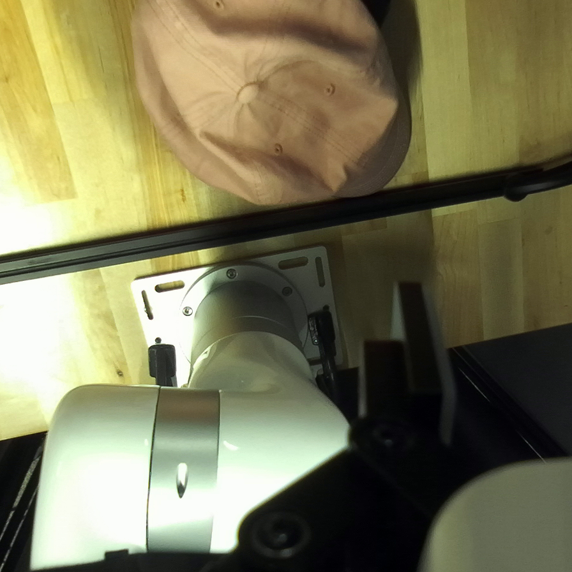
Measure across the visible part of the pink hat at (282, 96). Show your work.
Physical span ≈ 19.0 cm
Edges: (141, 96), (403, 96)
Span in pixels = 403 - 141 = 262 px
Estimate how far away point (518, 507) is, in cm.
7.2
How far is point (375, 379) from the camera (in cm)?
12.2
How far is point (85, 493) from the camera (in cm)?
35.1
